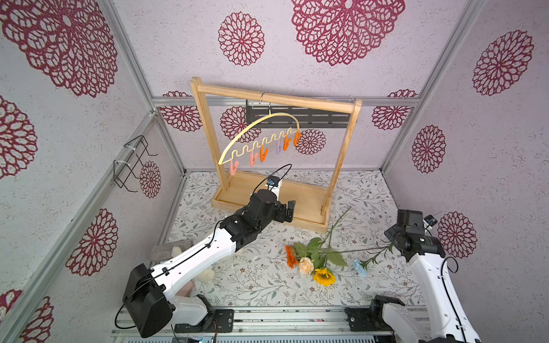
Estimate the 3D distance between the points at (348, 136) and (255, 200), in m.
0.366
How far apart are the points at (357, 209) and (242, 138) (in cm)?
69.4
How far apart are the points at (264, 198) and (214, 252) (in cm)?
17.6
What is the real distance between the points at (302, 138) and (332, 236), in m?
0.525
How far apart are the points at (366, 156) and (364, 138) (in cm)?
13.3
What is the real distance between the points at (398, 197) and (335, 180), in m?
0.564
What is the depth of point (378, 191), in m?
1.143
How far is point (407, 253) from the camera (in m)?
0.552
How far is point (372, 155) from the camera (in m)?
1.221
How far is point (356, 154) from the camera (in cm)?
121.6
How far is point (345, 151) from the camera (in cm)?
72.2
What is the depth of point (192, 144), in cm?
113.8
